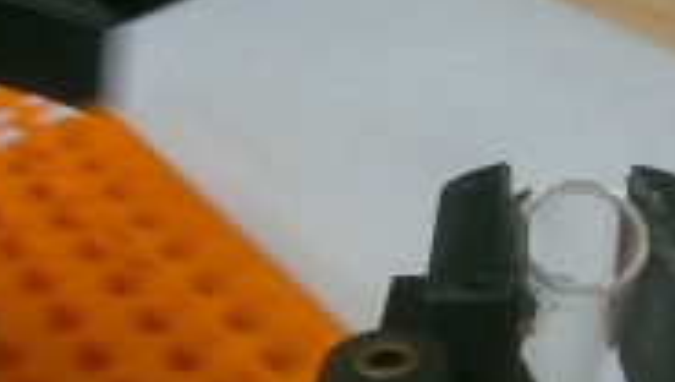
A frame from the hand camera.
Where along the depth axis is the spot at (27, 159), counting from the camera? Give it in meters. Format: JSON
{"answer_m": 0.364}
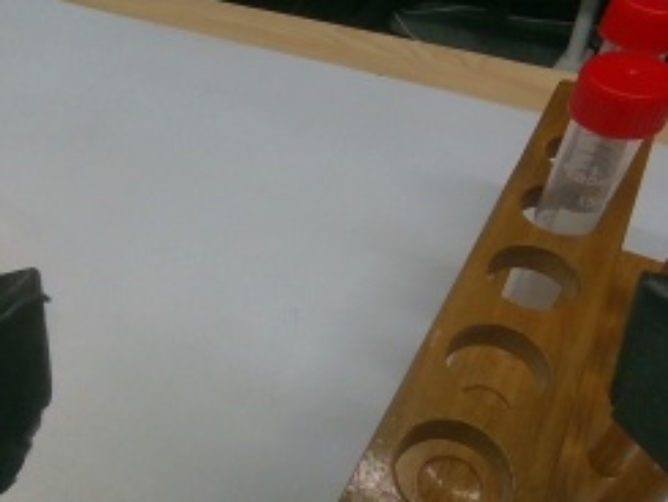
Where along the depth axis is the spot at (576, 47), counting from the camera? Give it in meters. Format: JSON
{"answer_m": 1.608}
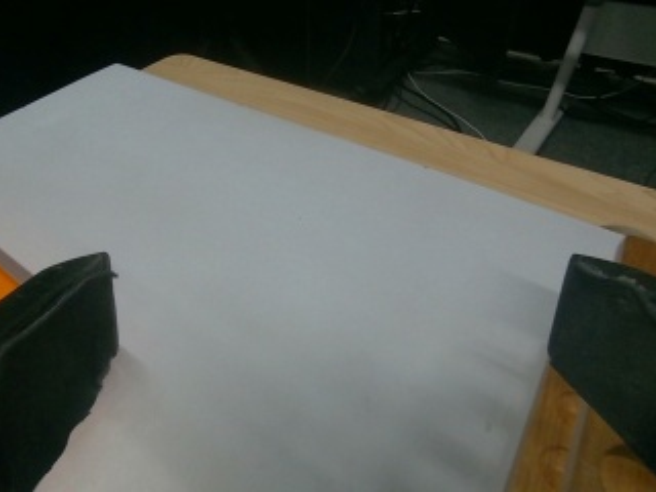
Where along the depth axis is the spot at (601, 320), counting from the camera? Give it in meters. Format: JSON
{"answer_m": 0.078}
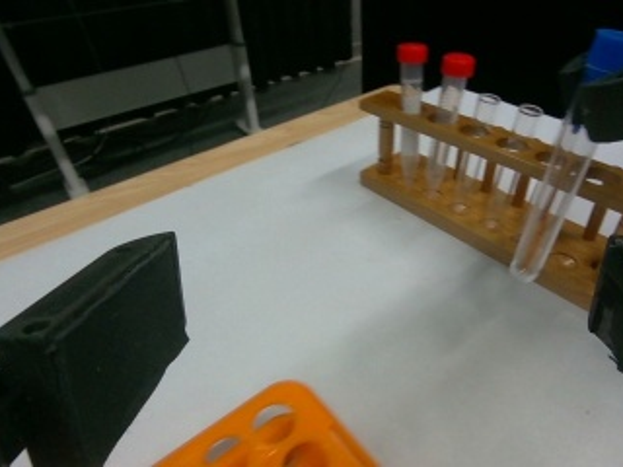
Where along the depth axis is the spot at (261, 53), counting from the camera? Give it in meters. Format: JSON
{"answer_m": 2.285}
